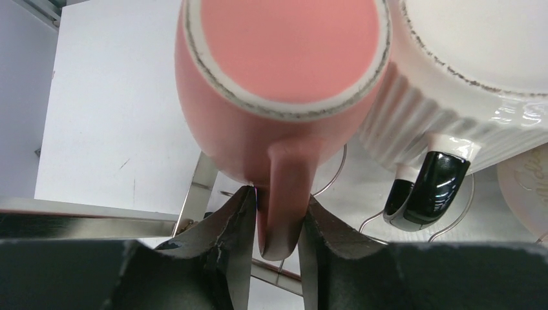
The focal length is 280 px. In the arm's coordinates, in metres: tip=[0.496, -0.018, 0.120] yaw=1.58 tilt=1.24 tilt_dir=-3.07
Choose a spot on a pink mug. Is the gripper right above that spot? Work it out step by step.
Pink mug: pixel (282, 59)
Where the gripper would land: (275, 193)
Offset right in the image ≈ 0.020 m
Offset up in the image ≈ 0.006 m
Image right, in the arm's axes = (cos(yaw), sin(yaw)) = (cos(1.58), sin(1.58)) = (-0.009, 1.000)
Image up, in the arm's axes = (-sin(yaw), cos(yaw)) = (-1.000, -0.009)
Move = offset right × image right + offset up × image up = 0.020 × (-0.009, 1.000) + 0.006 × (-1.000, -0.009) = (-0.006, 0.020) m
Goal = tip + move = (0.496, -0.018) + (-0.006, 0.020) = (0.490, 0.002) m
Distance to move = √((-0.006)² + 0.020²) = 0.021 m
Lined up (within 0.02 m)? 0.021 ≥ 0.02, so no
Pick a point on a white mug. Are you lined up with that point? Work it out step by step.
White mug: pixel (463, 64)
Where the gripper would land: (275, 193)
Offset right in the image ≈ 0.066 m
Offset up in the image ≈ 0.015 m
Image right, in the arm's axes = (cos(yaw), sin(yaw)) = (cos(1.58), sin(1.58)) = (-0.009, 1.000)
Image up, in the arm's axes = (-sin(yaw), cos(yaw)) = (-1.000, -0.009)
Move = offset right × image right + offset up × image up = 0.066 × (-0.009, 1.000) + 0.015 × (-1.000, -0.009) = (-0.016, 0.066) m
Goal = tip + move = (0.496, -0.018) + (-0.016, 0.066) = (0.480, 0.048) m
Distance to move = √((-0.016)² + 0.066²) = 0.068 m
Lined up (within 0.02 m)? 0.068 ≥ 0.02, so no
